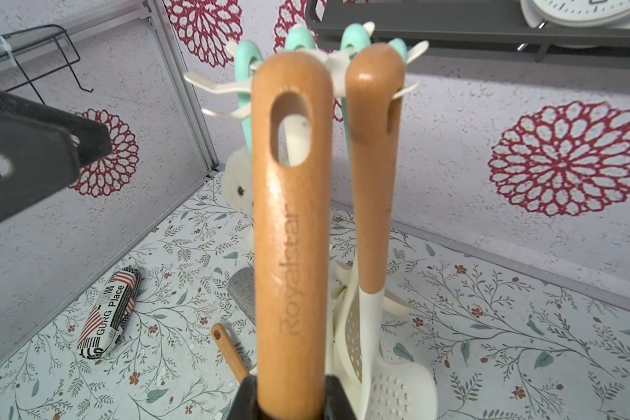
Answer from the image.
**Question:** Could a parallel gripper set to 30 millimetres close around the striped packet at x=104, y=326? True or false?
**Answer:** False

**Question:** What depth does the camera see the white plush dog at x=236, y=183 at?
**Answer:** 44.9 centimetres

